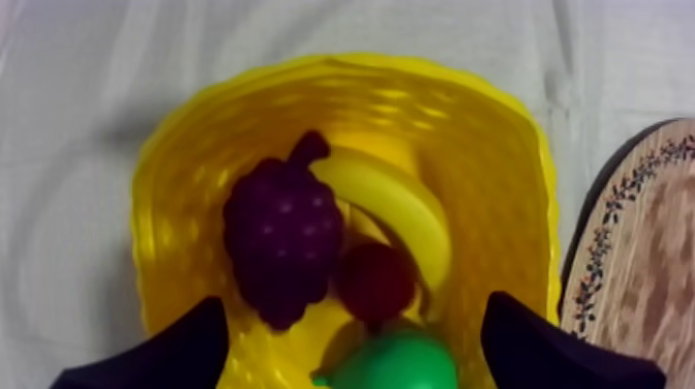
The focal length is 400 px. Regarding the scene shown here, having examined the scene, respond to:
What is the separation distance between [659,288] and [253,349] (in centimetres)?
33.9

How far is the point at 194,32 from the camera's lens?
0.28m

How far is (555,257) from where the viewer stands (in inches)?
6.73

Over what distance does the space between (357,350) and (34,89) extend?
36.3 cm

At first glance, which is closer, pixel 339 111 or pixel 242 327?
pixel 339 111

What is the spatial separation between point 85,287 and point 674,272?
0.52m

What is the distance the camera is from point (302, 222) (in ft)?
0.71

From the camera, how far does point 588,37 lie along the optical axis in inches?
10.66

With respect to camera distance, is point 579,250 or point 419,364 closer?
point 419,364

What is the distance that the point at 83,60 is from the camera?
279mm

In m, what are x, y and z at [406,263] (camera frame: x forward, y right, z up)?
(0.244, 0.037, -0.040)

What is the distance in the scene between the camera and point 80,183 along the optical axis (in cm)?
28.2

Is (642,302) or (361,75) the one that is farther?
(642,302)

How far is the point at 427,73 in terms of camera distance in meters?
0.17

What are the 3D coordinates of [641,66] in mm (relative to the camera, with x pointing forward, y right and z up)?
(270, 262, 117)

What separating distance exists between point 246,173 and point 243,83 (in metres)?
0.07

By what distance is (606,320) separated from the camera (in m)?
0.27

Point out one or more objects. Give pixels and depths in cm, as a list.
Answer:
- banana (405, 212): 24.3 cm
- pear (398, 361): 22.0 cm
- yellow basket (501, 166): 19.4 cm
- small red fruit (378, 281): 23.6 cm
